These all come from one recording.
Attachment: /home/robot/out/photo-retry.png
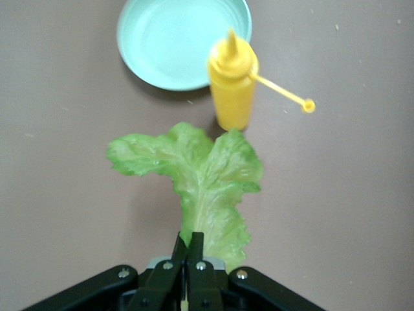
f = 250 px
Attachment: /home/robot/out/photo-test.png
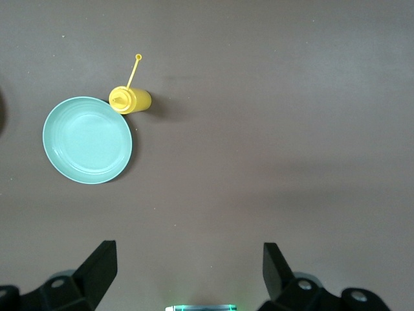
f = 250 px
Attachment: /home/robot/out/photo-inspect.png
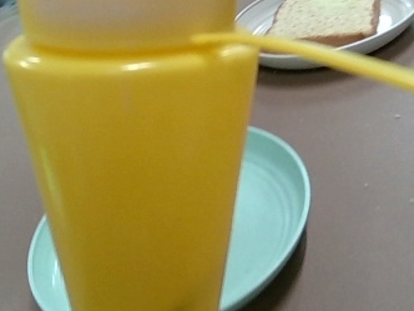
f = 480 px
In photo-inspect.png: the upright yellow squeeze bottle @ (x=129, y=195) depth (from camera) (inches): 2.9
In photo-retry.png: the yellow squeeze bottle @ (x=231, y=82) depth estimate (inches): 8.7
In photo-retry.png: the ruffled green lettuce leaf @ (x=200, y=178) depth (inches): 7.9
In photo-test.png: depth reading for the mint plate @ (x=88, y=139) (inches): 22.7
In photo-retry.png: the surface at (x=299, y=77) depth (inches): 14.4
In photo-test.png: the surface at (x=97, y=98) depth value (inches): 22.2
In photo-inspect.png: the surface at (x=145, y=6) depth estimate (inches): 2.6
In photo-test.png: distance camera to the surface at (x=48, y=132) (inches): 21.9
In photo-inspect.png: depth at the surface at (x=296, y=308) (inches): 10.6
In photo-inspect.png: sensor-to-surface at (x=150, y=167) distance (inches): 2.8
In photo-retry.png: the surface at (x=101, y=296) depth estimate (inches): 3.8
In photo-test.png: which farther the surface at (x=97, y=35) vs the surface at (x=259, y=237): surface at (x=259, y=237)
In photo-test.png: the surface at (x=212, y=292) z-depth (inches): 26.6
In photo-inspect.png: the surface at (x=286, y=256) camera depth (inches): 10.4
